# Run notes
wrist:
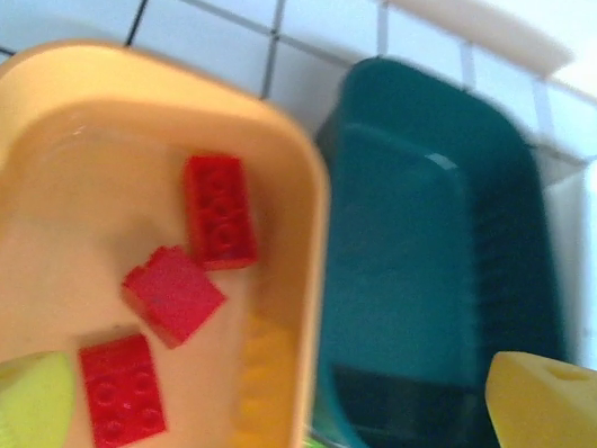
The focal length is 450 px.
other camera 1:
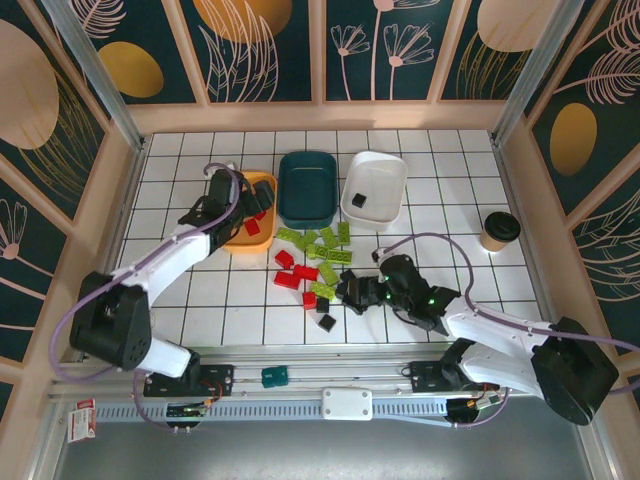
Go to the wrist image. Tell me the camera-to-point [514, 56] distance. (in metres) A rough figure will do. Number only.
0.49
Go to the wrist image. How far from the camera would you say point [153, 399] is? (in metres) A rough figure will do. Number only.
0.20
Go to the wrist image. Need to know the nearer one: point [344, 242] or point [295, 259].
point [295, 259]
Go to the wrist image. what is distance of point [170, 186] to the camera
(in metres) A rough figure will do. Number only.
0.26
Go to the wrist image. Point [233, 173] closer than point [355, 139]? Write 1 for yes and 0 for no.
1
